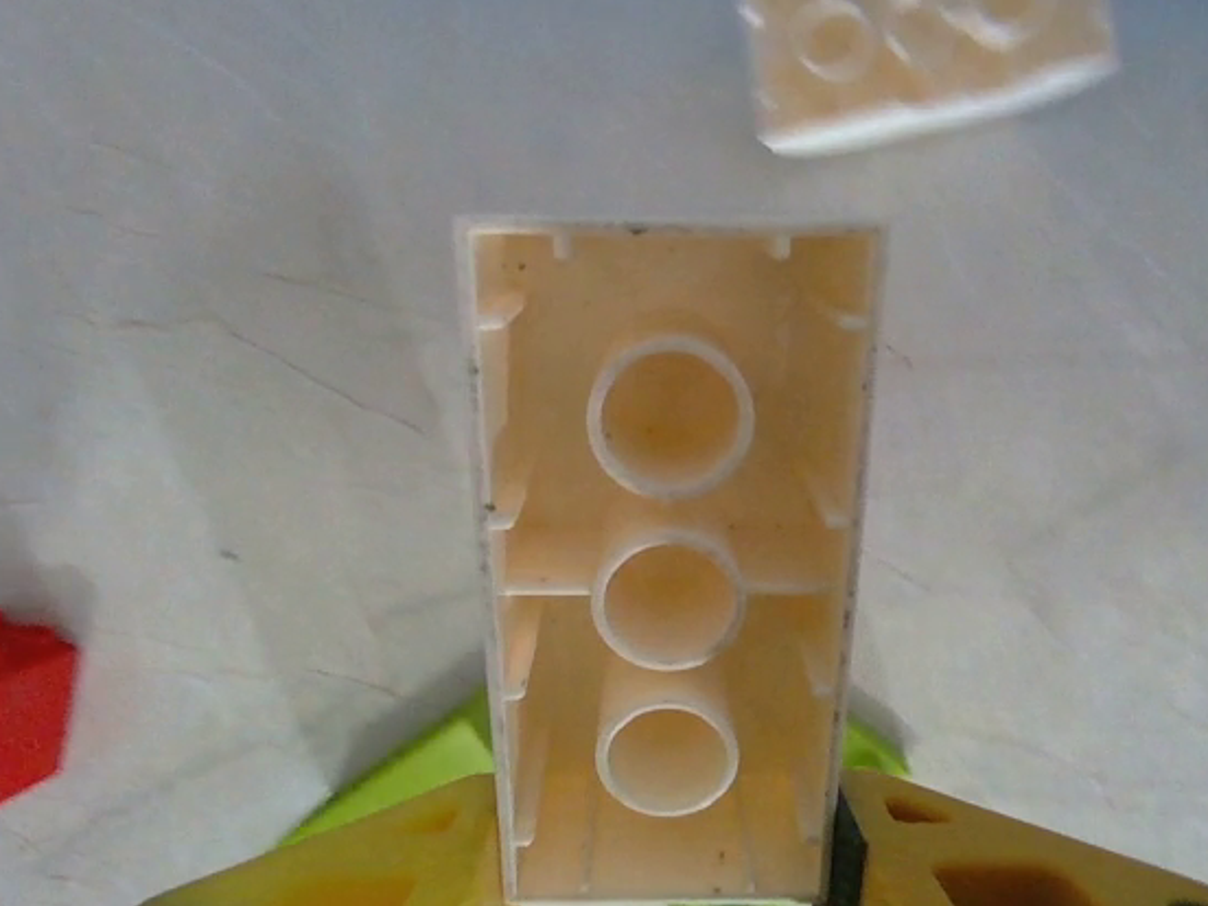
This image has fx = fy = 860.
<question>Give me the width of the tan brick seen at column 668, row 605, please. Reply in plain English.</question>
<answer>Around 1.2 inches across.</answer>
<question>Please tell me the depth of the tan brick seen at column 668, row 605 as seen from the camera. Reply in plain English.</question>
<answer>Roughly 2.8 inches from the viewpoint.</answer>
